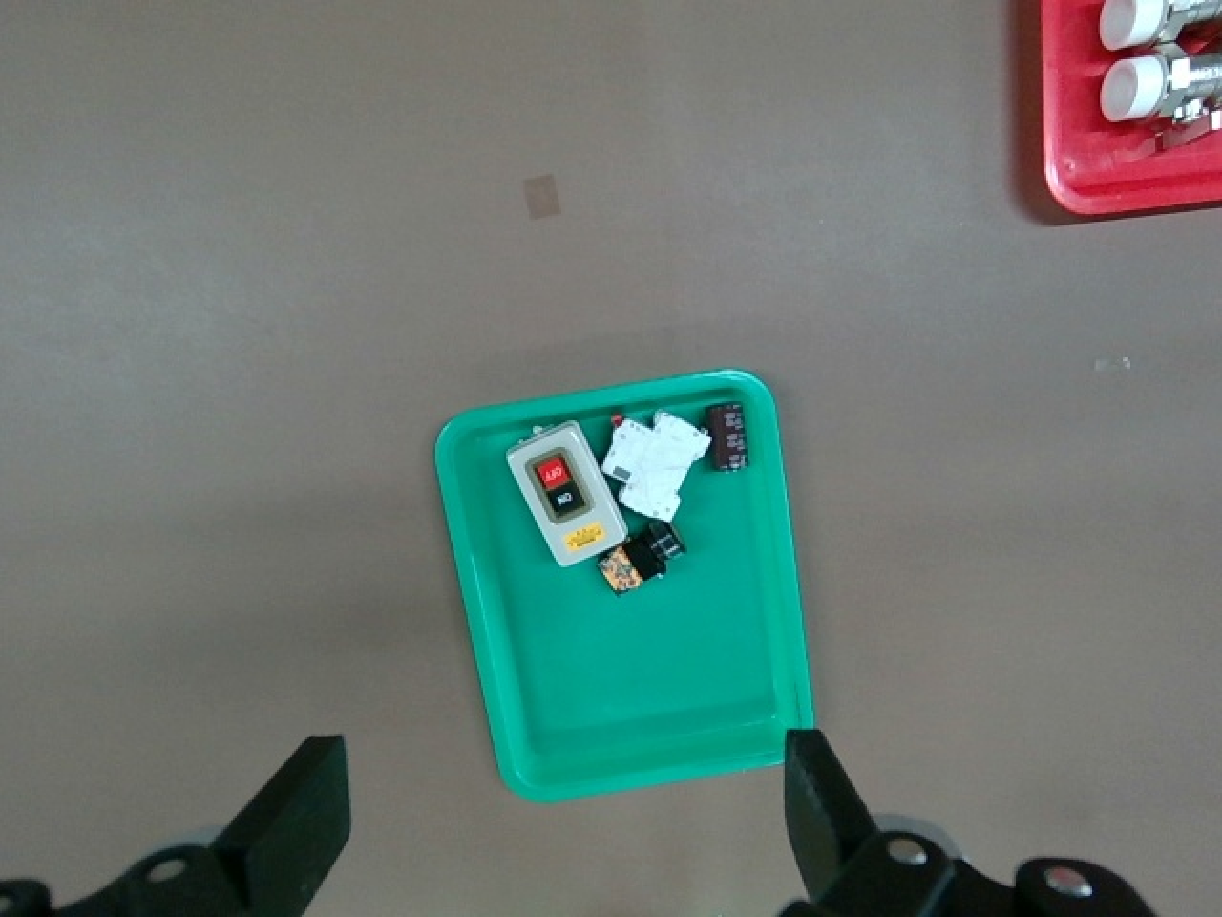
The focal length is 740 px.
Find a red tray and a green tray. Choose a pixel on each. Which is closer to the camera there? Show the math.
Red tray: pixel (1096, 170), depth ≈ 56.9 cm
Green tray: pixel (676, 679), depth ≈ 62.8 cm
Compare the depths: 56.9 < 62.8
Closer to the camera: red tray
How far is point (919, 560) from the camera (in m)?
0.619
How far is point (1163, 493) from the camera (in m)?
0.615
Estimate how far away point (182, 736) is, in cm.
62.9
